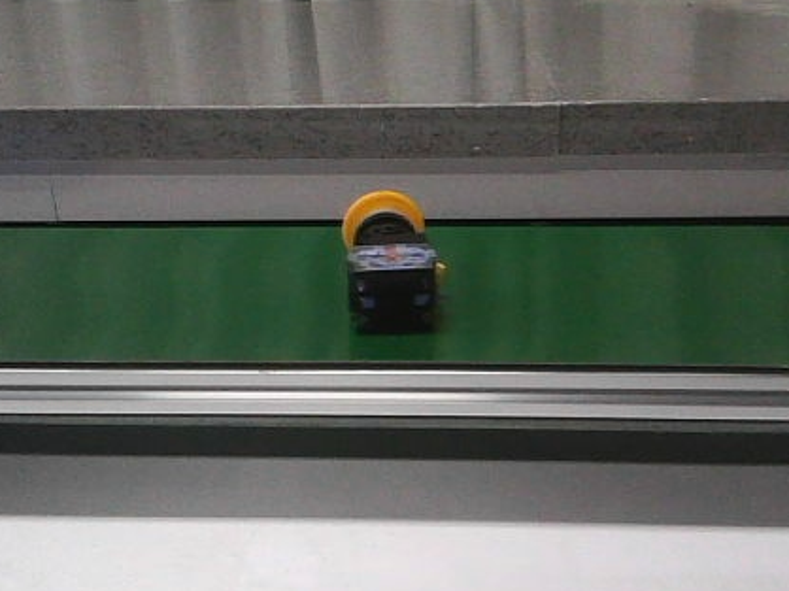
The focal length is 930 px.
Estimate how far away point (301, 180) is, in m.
0.69
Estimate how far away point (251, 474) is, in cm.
40.8
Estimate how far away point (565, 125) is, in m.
0.65
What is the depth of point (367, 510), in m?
0.38
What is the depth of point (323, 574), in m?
0.35
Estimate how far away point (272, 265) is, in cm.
44.5
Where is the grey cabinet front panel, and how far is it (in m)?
(642, 195), 0.680 m
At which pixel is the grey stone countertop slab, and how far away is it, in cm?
(199, 78), 128.8 cm
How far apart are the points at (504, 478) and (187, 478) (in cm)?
13.8
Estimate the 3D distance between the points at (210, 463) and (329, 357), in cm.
9.4
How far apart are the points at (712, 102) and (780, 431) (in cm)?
29.1
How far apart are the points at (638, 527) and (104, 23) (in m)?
1.15
